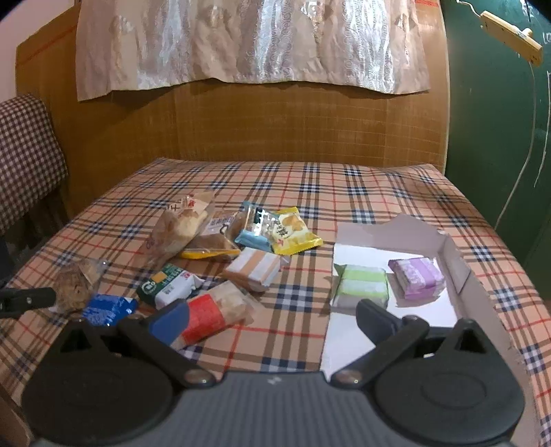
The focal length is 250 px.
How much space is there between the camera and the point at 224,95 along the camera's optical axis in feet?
2.17

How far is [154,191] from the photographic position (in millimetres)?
494

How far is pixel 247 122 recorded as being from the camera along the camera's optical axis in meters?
0.70

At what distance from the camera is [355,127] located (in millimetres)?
703

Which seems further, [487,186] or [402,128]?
[402,128]

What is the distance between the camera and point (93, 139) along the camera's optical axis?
700 mm

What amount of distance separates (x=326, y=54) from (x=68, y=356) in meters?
0.81

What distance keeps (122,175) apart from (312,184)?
0.69 m

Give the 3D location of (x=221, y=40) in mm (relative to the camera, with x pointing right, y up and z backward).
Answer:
(-145, 582, -563)

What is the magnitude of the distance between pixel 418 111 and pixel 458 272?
0.66 meters

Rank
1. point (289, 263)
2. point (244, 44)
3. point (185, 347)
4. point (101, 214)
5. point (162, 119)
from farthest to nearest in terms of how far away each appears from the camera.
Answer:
point (162, 119)
point (244, 44)
point (101, 214)
point (289, 263)
point (185, 347)

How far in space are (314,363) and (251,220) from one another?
0.18 m

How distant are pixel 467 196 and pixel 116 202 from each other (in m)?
0.92

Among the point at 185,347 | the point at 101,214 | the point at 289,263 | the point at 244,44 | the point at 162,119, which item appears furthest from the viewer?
the point at 162,119

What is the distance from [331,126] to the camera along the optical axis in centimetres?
70.8

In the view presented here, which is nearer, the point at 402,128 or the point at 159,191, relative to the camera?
the point at 159,191

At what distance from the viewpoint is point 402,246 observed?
304mm

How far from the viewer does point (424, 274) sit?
23.4 cm

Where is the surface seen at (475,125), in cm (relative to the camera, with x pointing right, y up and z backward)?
(58.0, 33.4, -50.9)

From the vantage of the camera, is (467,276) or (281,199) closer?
(467,276)

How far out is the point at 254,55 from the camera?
0.58 meters

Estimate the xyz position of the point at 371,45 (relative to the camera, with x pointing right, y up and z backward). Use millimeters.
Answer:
(290, 580, -551)

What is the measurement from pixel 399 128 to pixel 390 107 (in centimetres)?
7.5
